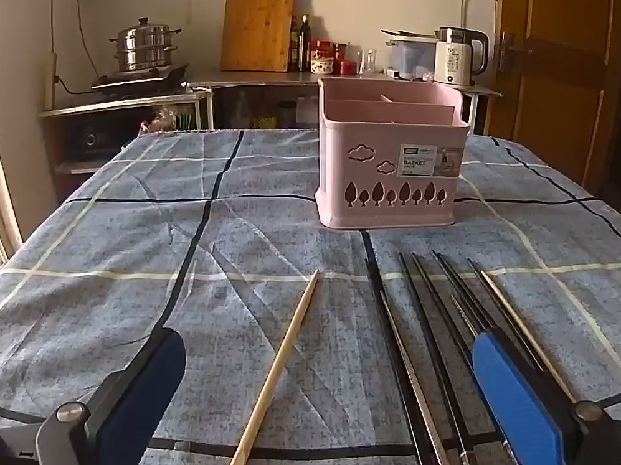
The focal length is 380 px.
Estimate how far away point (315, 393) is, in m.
0.209
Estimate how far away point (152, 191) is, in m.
0.445
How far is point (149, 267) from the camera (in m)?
0.307
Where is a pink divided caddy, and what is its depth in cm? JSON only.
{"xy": [392, 137], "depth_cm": 35.3}
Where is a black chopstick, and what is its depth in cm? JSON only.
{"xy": [468, 458], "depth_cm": 16.5}
